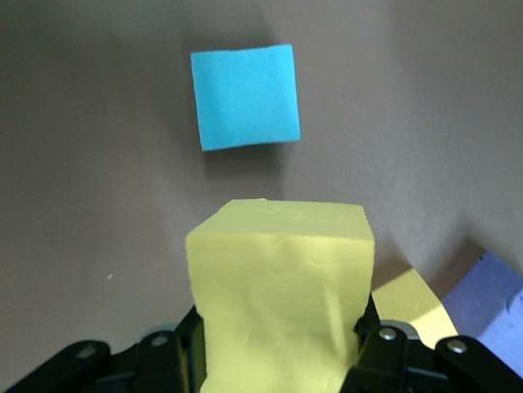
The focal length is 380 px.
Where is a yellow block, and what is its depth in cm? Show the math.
Pixel: (281, 271)
Edge pixels: (194, 296), (367, 296)
Size in pixels = 367 - 194 = 173 px
Real size ≈ 5.9 cm
Distance from the camera = focal length × real size / size in pixels = 380 × 5.9 / 173 = 13.0 cm
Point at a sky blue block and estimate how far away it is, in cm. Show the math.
Pixel: (244, 87)
Edge pixels: (196, 102), (295, 92)
Size in pixels = √((295 - 196)² + (102 - 92)²) = 100 px
Real size ≈ 6.1 cm
Distance from the camera = focal length × real size / size in pixels = 380 × 6.1 / 100 = 23.2 cm
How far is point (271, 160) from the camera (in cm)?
29.1
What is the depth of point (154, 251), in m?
0.296
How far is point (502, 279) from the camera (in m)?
0.274
